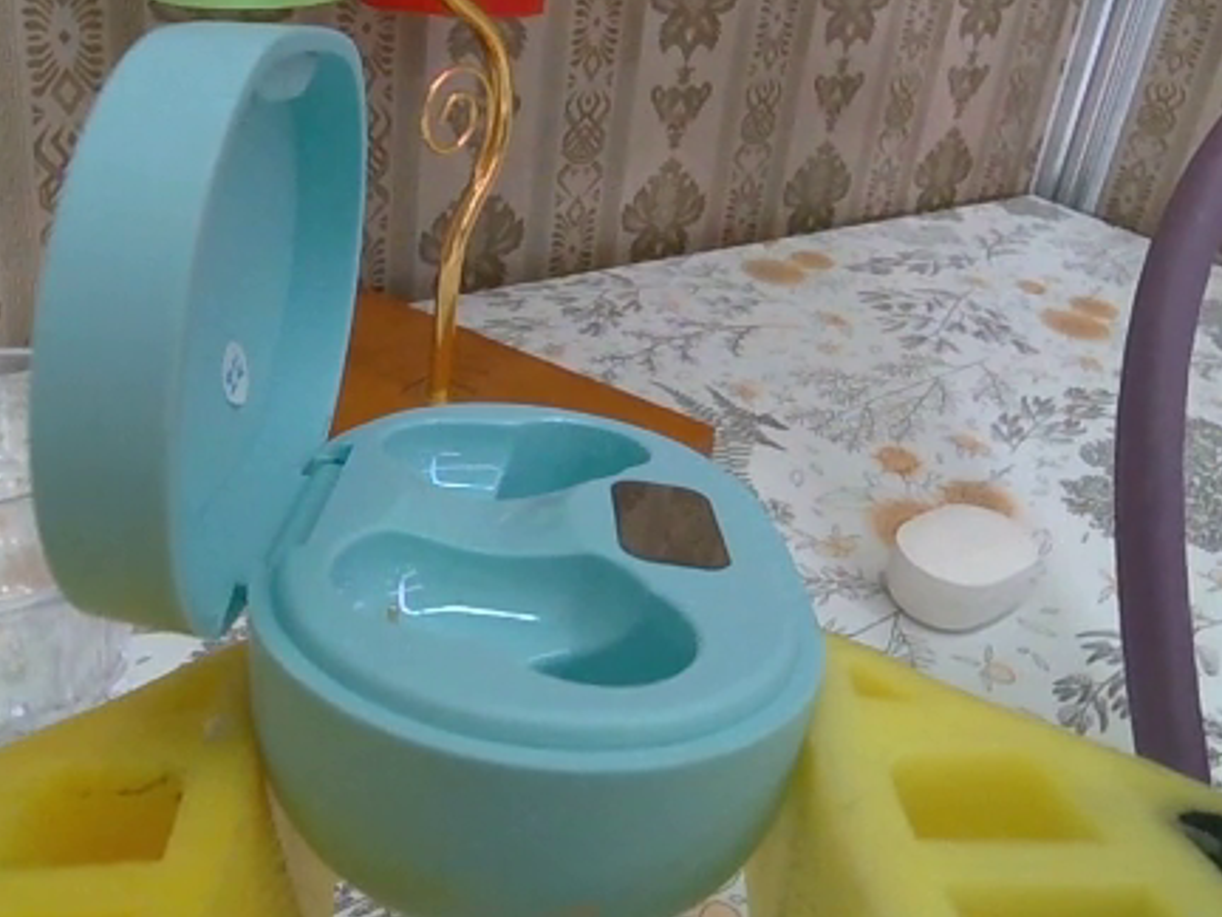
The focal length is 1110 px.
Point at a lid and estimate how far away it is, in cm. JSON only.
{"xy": [159, 250], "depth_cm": 5.6}
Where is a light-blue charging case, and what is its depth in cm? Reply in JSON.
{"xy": [530, 748], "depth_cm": 5.9}
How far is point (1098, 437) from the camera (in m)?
0.535
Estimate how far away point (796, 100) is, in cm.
72.8
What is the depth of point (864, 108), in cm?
76.9
